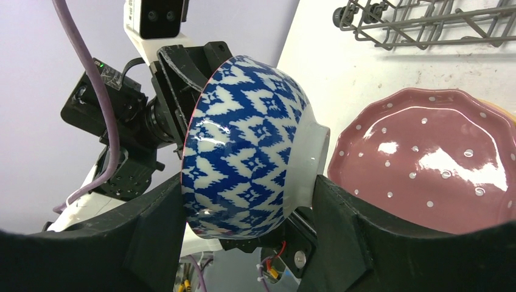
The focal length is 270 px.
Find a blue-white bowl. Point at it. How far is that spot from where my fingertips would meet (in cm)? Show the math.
Where the fingertips would meet: pixel (250, 178), depth ≈ 14.9 cm
Blue-white bowl: pixel (255, 151), depth ≈ 11.9 cm
Forward = object depth − fingertip depth = 11.9 − 14.9 = -3.0 cm
Right of the fingertips ≈ 0.3 cm
Down from the fingertips ≈ -1.5 cm
Total distance = √(forward² + right² + down²) = √((-3.0)² + 0.3² + (-1.5)²) = 3.4 cm
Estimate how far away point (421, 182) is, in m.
0.283
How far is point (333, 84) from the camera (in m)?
0.514
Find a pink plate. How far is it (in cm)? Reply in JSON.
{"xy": [423, 158], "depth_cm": 28.6}
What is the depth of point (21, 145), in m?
0.561
